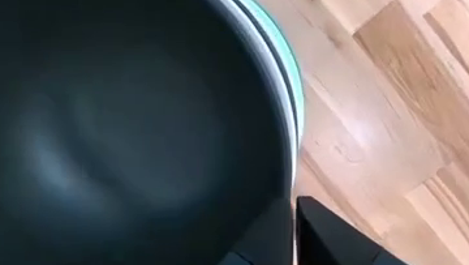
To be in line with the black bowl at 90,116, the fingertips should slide 8.7 centimeters left.
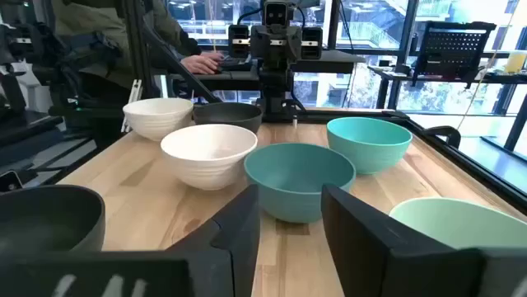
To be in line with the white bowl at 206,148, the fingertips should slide 12.6 centimeters left.
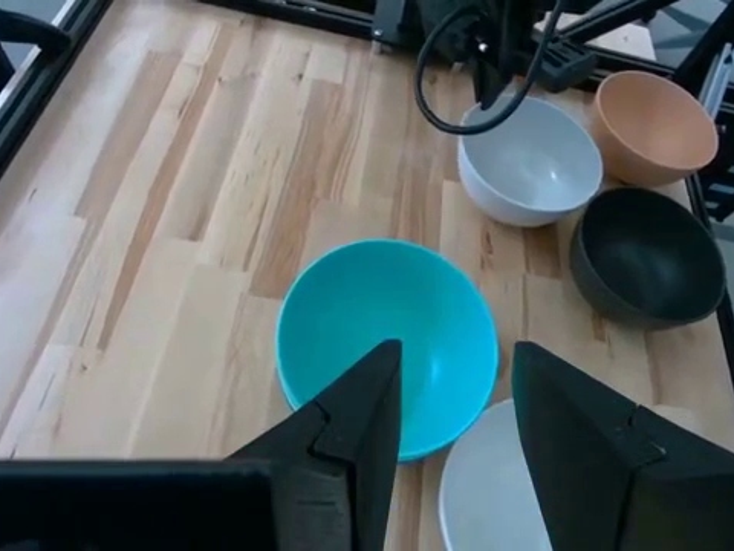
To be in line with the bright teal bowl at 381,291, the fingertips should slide 4.2 centimeters left.
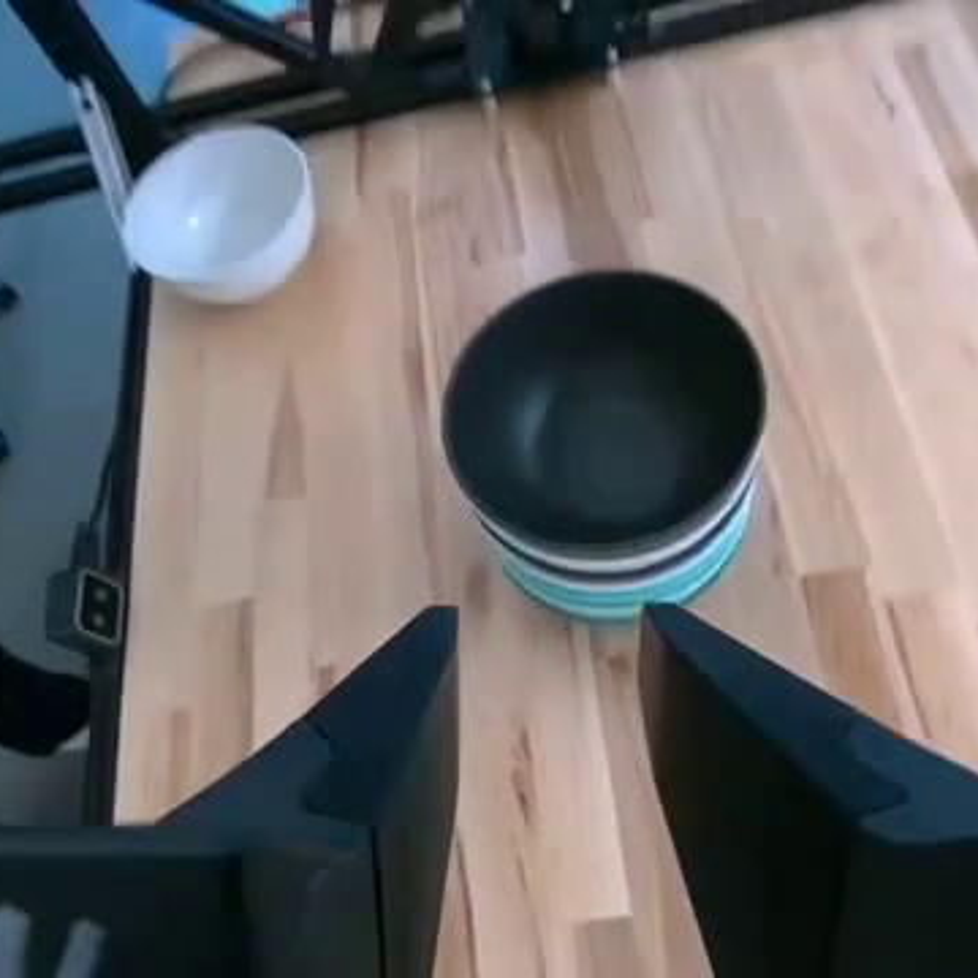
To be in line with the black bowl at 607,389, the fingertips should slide 6.0 centimeters right.
